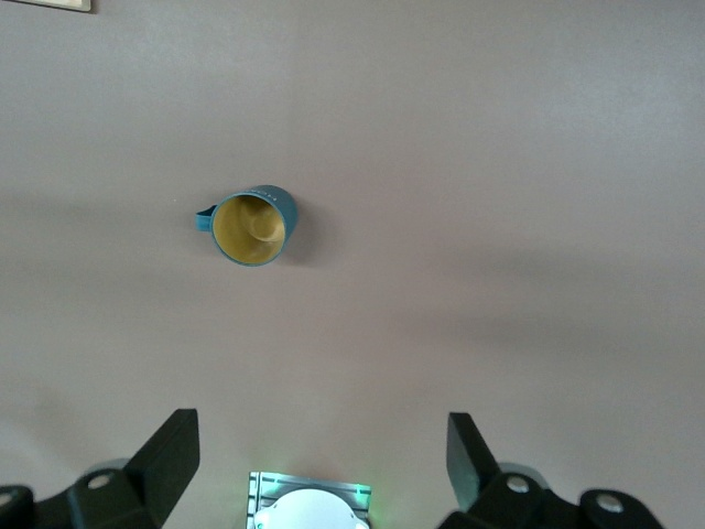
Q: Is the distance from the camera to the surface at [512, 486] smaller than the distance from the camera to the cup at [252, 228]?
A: yes
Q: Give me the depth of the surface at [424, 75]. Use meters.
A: 0.496 m
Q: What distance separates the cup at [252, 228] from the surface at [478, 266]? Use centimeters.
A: 30.1 cm
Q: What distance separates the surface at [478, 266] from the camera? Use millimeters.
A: 565 mm
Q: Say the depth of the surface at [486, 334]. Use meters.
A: 0.596 m
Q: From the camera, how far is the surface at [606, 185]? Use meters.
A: 0.529 m
